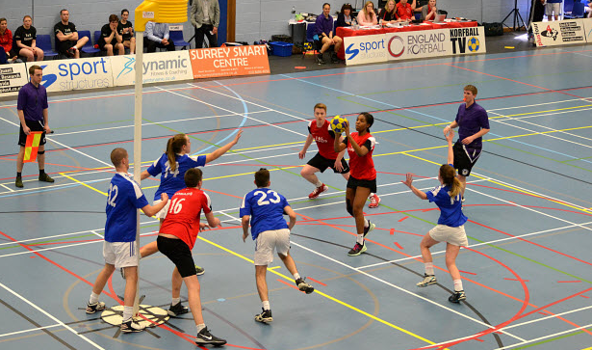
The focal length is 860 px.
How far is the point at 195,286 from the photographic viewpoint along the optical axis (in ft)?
34.3

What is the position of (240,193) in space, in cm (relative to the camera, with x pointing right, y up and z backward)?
(-108, -35, -1659)

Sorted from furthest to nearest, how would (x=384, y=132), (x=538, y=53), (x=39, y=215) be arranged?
(x=538, y=53)
(x=384, y=132)
(x=39, y=215)

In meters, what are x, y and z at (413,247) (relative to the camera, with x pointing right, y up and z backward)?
(1.94, -1.19, -14.14)

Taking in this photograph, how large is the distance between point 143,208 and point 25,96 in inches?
285

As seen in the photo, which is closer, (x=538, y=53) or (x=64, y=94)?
(x=64, y=94)

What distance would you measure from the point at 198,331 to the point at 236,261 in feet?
9.69

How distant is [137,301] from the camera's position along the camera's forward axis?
10.9 metres

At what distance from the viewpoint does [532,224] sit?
15.4m

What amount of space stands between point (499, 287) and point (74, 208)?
7.65m

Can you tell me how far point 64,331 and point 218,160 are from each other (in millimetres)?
8584

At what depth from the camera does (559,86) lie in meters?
27.5

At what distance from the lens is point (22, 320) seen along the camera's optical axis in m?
11.0

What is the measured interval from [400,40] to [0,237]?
2040cm

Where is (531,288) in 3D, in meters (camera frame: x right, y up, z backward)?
(3.47, -1.67, -12.61)

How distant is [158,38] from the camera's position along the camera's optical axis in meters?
28.0

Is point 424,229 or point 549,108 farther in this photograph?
point 549,108

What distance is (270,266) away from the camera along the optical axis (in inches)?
519

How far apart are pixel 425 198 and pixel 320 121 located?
3.80m

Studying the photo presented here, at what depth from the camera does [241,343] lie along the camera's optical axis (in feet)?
34.7

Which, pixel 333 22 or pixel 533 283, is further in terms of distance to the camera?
pixel 333 22

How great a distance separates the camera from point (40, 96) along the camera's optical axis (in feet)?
54.6

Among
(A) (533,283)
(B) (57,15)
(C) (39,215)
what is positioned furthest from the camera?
(B) (57,15)
